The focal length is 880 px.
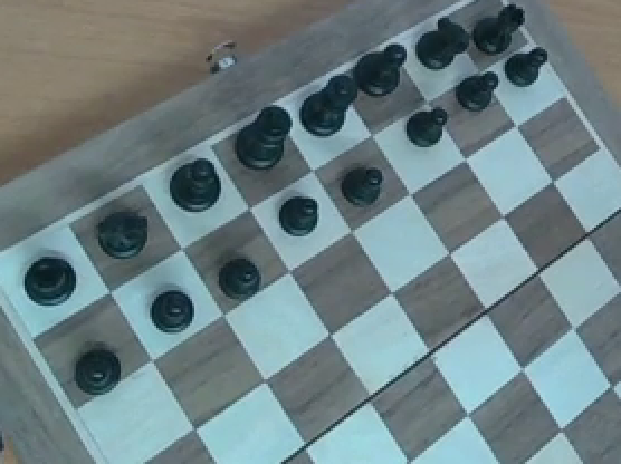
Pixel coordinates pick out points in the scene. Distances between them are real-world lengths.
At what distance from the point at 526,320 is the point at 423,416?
6.0 cm

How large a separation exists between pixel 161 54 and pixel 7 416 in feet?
0.517

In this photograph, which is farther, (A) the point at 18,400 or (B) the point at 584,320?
(B) the point at 584,320

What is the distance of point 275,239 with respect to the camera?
13.92 inches

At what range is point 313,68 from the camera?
14.52 inches

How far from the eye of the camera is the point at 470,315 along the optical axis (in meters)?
0.365

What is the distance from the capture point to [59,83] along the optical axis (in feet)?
1.215

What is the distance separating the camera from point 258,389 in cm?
34.2

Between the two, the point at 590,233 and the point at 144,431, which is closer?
the point at 144,431

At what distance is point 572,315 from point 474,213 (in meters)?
0.062

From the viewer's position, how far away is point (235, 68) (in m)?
0.362

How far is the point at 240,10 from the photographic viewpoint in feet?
1.291

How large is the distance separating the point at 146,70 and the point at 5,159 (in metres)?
0.068

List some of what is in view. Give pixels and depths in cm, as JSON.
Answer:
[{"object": "board", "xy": [430, 360], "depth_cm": 35.8}]

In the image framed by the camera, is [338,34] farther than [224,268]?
Yes

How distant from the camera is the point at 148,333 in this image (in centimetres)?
33.7

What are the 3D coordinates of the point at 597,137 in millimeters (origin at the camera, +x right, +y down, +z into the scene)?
(134, -44, 394)

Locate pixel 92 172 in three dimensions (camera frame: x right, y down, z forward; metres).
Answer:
(-0.082, -0.023, 0.343)
